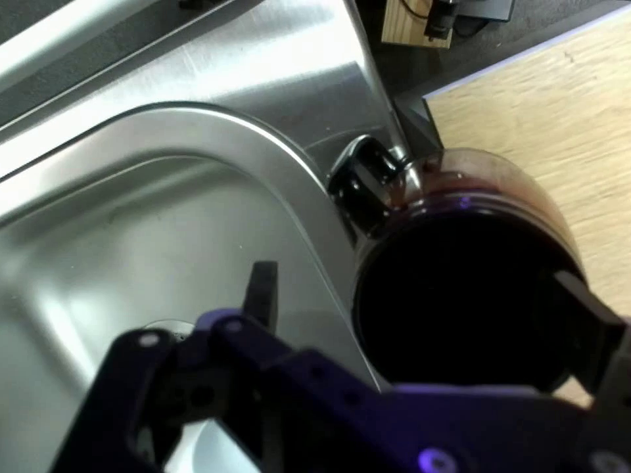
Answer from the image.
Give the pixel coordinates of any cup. column 461, row 283
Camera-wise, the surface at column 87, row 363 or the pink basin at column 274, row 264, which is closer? pink basin not found
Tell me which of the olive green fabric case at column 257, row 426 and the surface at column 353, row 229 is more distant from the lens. not visible
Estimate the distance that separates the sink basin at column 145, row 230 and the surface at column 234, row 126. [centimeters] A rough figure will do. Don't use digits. twenty-four centimetres
